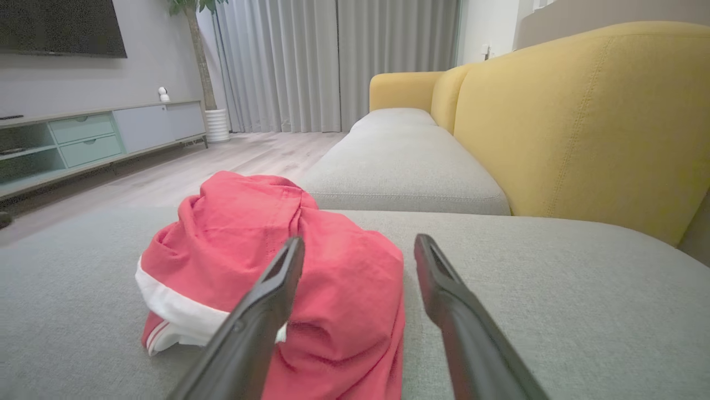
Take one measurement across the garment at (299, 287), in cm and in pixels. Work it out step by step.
Real span ≈ 20.4 cm
Edges: (136, 280), (403, 293)
Span in the image = √((403 − 136)² + (293 − 280)²) = 267 px
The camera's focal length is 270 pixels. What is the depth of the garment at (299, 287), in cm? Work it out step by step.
Distance from the camera = focal length × real span / span in the image = 270 × 20.4 / 267 = 20.6 cm
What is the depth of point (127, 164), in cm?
253.2
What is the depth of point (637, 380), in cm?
18.7
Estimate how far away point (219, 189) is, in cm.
24.5
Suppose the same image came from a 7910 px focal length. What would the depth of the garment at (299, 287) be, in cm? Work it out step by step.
Distance from the camera = focal length × real span / span in the image = 7910 × 20.4 / 267 = 604.4 cm
